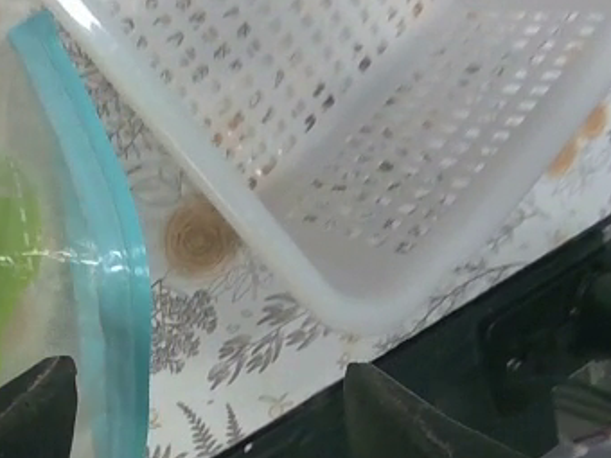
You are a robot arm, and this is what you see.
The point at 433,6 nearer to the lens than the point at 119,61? no
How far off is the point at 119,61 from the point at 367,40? 0.207m
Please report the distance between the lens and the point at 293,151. 0.368m
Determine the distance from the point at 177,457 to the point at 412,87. 0.227m
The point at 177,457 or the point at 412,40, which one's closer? the point at 177,457
